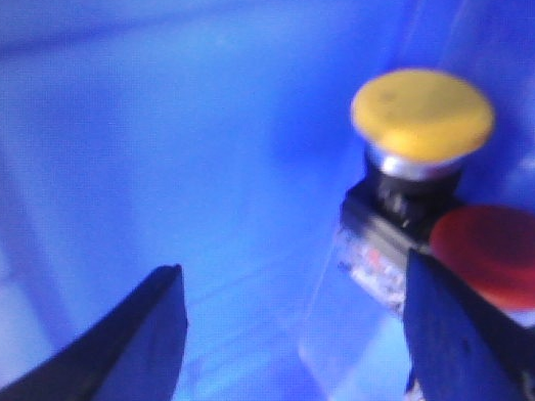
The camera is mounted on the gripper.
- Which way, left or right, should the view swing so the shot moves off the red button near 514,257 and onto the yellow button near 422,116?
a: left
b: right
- a
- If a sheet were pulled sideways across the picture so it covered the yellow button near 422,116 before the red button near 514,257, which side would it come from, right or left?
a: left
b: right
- a
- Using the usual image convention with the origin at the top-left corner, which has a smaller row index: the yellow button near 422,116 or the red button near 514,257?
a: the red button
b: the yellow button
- b
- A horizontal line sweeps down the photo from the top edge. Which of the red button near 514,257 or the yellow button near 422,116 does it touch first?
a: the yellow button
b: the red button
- a
